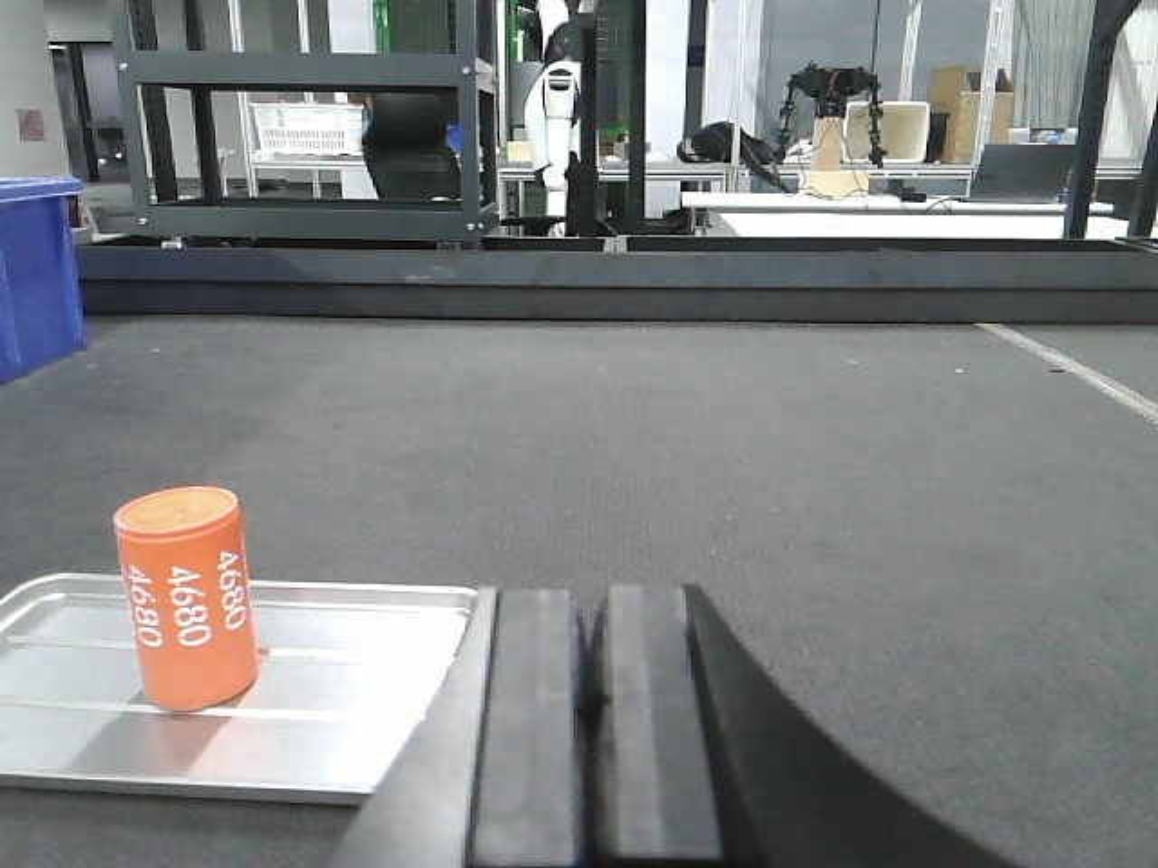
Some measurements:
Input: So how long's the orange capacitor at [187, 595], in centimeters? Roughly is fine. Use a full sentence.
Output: At its longest, the orange capacitor at [187, 595] measures roughly 9 centimeters.
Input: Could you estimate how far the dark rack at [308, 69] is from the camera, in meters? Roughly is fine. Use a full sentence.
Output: From the viewpoint of this photo, the dark rack at [308, 69] is 1.61 meters away.
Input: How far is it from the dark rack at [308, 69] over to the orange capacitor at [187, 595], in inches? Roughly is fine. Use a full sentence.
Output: From the dark rack at [308, 69] to the orange capacitor at [187, 595] it is 57 inches.
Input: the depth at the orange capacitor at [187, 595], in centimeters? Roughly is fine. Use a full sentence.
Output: The orange capacitor at [187, 595] has a depth from the camera of 36 centimeters.
